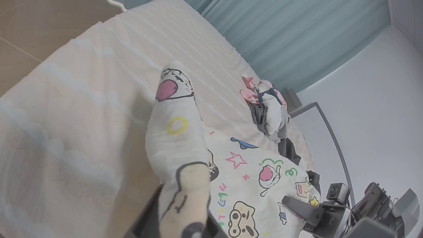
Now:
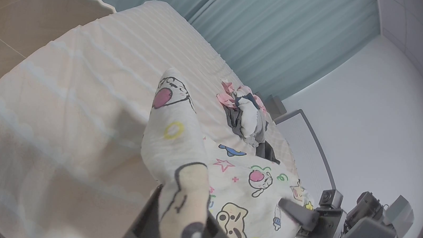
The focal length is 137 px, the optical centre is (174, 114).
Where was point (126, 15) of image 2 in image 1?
[145, 10]
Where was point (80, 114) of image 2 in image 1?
[121, 121]
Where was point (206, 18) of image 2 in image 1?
[218, 11]
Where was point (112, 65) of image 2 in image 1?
[144, 64]
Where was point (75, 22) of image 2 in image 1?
[85, 21]
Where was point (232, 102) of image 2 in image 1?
[255, 98]
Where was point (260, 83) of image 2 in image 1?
[274, 76]
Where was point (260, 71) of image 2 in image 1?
[274, 63]
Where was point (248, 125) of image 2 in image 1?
[273, 121]
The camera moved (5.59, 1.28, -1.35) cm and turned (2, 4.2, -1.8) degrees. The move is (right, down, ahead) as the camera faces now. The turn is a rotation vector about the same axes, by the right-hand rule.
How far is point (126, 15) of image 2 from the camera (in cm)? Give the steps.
Same point in image 1: (145, 10)
Lens distortion: too large to triangulate
Estimated depth ≈ 41.3 cm
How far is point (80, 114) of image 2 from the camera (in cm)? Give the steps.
Same point in image 1: (121, 121)
Lens distortion: too large to triangulate
Estimated depth ≈ 17.0 cm
